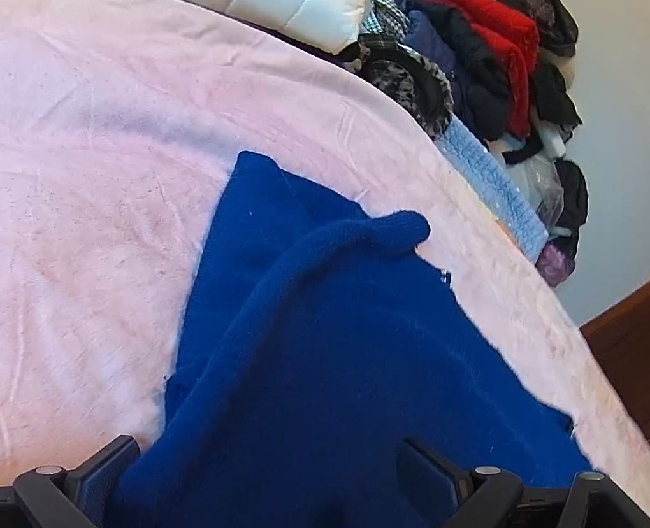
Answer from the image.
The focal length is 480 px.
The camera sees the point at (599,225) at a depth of 197.2 centimetres.
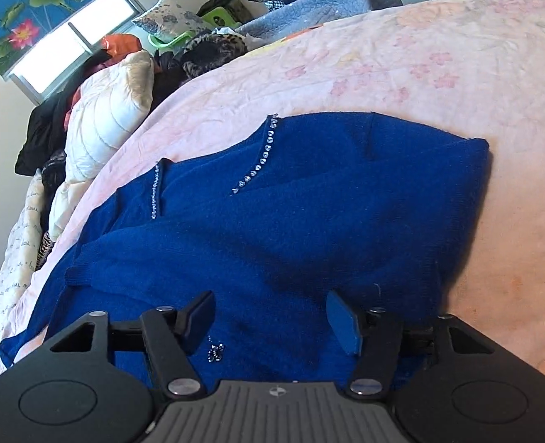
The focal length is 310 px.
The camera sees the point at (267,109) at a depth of 31.2 centimetres.
